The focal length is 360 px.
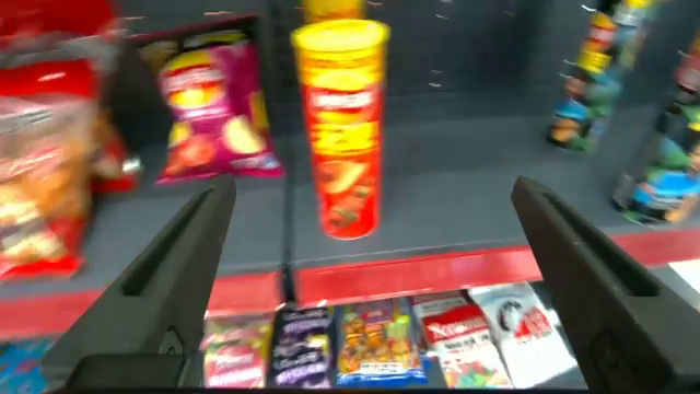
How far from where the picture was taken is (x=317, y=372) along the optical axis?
66.5 centimetres

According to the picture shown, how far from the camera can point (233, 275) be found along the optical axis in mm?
348

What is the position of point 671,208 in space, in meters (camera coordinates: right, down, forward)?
(0.333, 0.003, 0.363)

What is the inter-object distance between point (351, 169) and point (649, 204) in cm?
32.3

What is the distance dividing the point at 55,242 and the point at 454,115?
1.862 ft

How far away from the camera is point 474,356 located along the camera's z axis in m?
0.668

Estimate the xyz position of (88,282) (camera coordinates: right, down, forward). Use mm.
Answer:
(-260, 77, 352)

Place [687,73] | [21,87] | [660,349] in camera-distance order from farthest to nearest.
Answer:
[21,87] → [687,73] → [660,349]

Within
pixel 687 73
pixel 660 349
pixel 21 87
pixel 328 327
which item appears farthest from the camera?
pixel 328 327

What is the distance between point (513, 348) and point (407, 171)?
44.5 centimetres

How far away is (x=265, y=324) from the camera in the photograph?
734 millimetres

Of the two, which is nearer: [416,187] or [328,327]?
[416,187]

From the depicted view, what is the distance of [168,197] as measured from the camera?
463 mm

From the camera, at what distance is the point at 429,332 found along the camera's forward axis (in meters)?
0.700

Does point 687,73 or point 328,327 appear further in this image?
point 328,327

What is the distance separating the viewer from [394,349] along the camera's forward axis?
67.8cm

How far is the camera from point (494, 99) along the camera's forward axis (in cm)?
59.0

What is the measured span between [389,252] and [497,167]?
221 millimetres

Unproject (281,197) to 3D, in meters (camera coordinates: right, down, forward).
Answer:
(-0.085, -0.009, 0.451)

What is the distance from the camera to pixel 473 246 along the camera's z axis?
363 mm

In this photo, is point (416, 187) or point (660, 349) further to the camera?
point (416, 187)

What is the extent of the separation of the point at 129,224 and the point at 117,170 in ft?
0.348

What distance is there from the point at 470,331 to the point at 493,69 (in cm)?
48.1
